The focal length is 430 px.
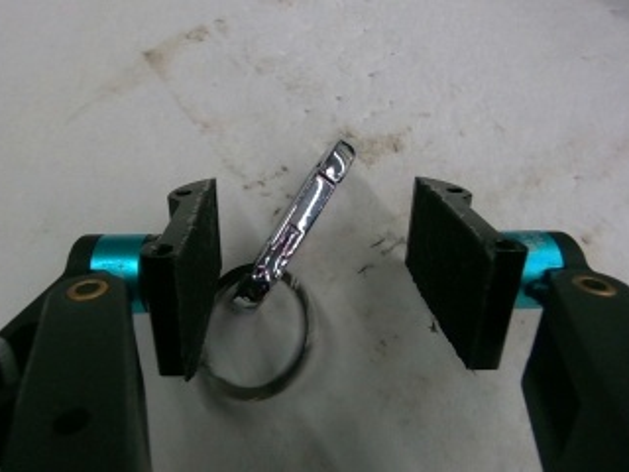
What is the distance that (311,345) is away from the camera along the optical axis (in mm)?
99

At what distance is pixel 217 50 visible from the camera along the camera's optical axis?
13.9cm

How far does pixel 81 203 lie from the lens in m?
0.11

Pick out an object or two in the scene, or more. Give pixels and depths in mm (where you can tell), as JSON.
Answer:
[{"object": "white table cover", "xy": [12, 118], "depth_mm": 123}, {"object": "key ring", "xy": [258, 339]}, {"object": "shiny metal clip", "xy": [305, 219], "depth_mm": 112}]

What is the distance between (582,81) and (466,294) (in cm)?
10.2

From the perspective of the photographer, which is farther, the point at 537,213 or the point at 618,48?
the point at 618,48

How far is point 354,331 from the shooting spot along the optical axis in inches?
3.95

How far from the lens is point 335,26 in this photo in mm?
146

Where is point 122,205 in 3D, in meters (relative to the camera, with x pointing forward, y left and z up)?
(0.112, 0.052, 0.008)

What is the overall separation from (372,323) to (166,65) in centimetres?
10.3

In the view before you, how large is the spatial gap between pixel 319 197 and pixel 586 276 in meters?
0.06

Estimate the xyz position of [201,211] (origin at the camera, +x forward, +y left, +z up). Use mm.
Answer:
(82, 22, 5)

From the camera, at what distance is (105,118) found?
4.89 inches

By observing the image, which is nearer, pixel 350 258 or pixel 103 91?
pixel 350 258

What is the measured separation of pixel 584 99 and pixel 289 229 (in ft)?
0.33

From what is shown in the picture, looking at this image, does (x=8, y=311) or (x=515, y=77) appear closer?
(x=8, y=311)

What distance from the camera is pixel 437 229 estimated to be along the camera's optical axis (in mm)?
85

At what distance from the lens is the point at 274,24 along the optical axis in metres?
0.14
